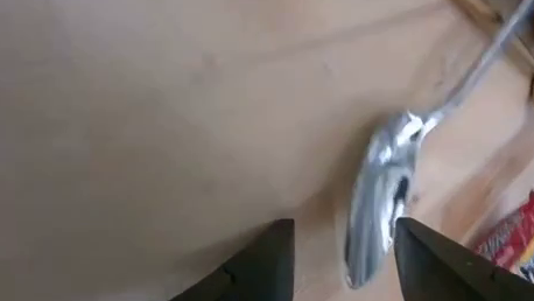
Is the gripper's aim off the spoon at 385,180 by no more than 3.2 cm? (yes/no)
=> Yes.
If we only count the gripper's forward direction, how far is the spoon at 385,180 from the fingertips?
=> The approach-axis offset between the TCP and the spoon at 385,180 is 1.6 cm.
